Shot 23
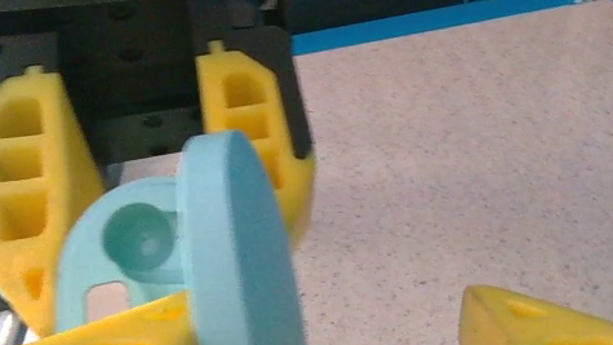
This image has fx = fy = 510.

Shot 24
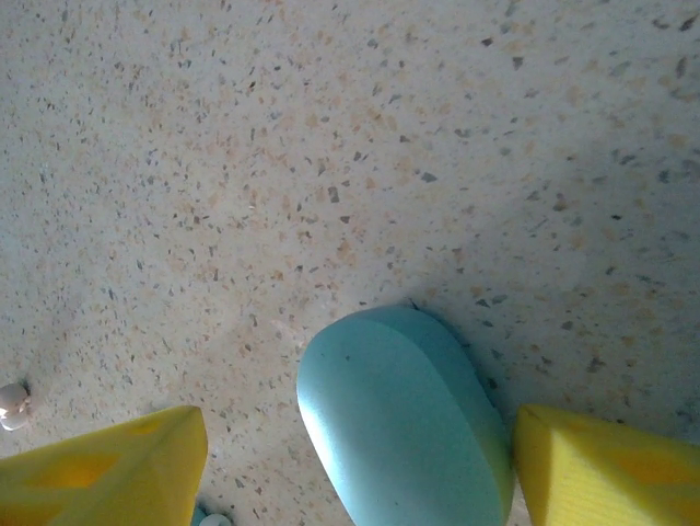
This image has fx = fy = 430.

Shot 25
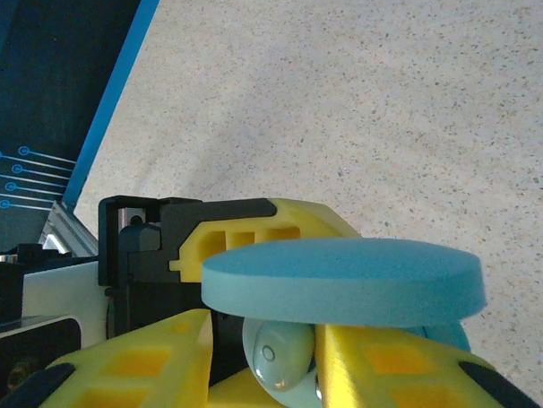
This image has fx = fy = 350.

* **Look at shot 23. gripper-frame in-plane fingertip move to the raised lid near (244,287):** left by 1.5 cm / up by 1.8 cm
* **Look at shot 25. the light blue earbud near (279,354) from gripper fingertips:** 0.8 cm
